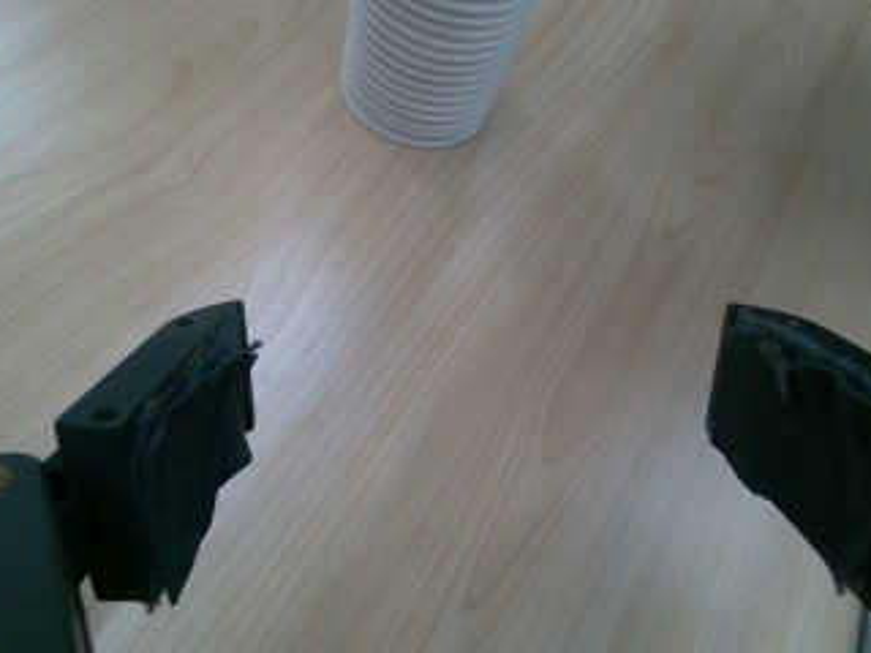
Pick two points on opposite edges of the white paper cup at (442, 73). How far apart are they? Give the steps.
True size: about 7.0 cm
Opposite edges: (344, 73), (507, 73)
Size in pixels = 507 - 344 = 163 px
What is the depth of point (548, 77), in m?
0.306
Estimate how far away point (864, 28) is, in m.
0.398
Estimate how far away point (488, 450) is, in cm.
21.0
